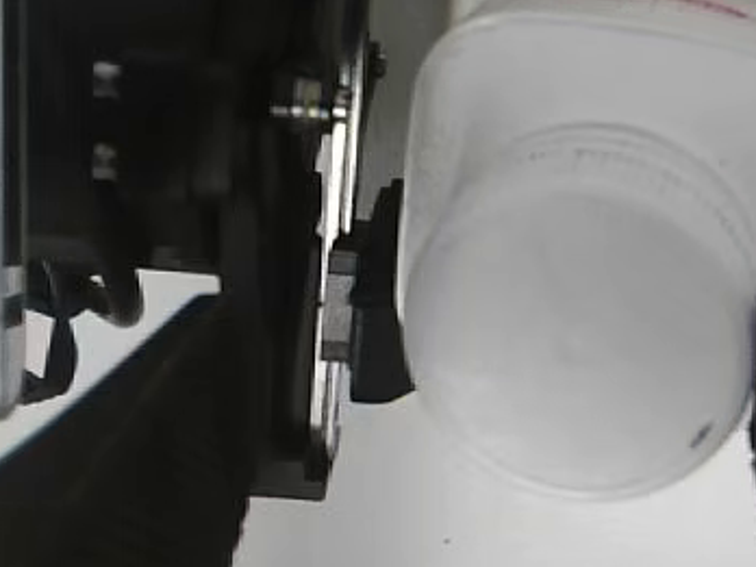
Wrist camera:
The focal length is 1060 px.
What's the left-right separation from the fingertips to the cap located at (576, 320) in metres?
0.008 m right

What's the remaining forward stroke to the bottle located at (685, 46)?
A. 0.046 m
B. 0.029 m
B

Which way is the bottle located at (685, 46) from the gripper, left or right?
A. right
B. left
A

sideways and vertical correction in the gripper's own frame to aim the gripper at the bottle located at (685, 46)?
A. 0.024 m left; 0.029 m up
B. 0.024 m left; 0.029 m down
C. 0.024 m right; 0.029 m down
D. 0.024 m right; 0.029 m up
D

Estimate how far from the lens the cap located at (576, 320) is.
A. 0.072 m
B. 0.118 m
B

